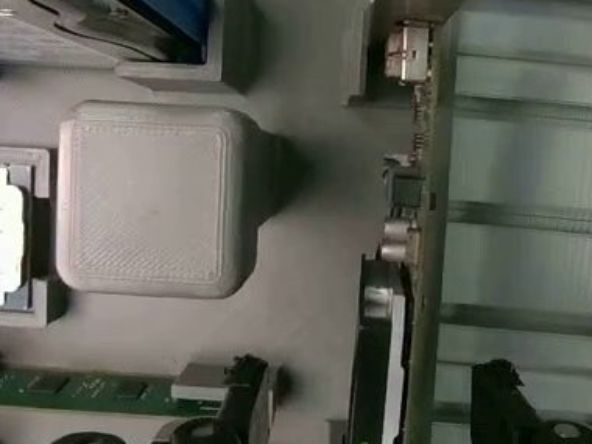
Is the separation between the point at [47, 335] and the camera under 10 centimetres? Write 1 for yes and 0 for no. 0
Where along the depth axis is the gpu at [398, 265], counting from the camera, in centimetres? approximately 16.1 centimetres
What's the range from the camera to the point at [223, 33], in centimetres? approximately 18.8 centimetres
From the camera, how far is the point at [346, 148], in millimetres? approximately 227 millimetres
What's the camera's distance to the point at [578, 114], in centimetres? approximately 22.2 centimetres
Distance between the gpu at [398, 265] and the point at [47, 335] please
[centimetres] approximately 15.2 centimetres
